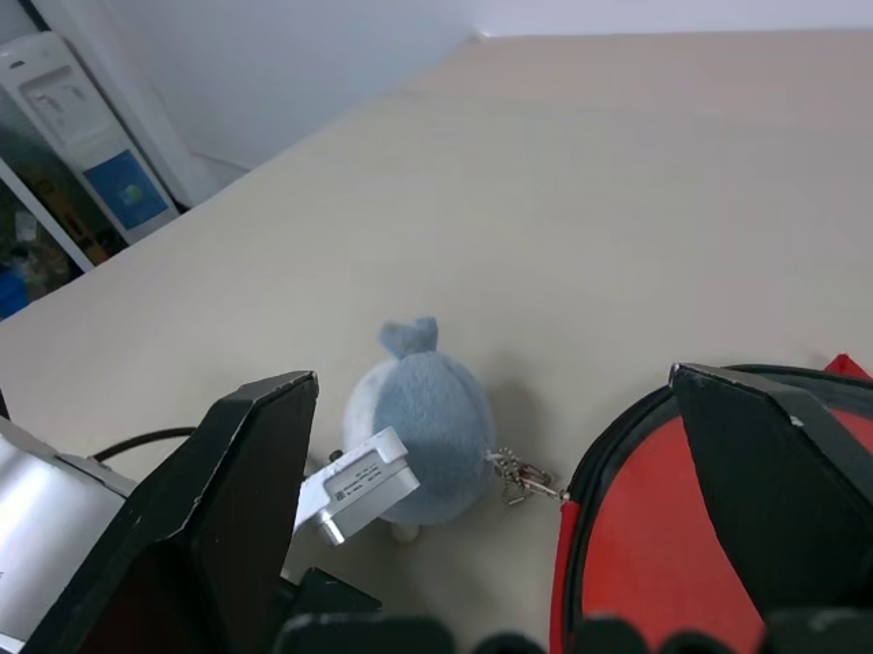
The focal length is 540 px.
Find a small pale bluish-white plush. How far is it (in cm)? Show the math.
Location: (419, 394)
Edges: (382, 362), (465, 509)
Apparent size = √((465 - 382)² + (509 - 362)²) = 169 px
Real size ≈ 7.1 cm
Depth = focal length × real size / apparent size = 540 × 7.1 / 169 = 22.7 cm
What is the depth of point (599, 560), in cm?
18.6
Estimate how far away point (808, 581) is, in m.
0.07
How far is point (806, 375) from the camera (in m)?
0.22
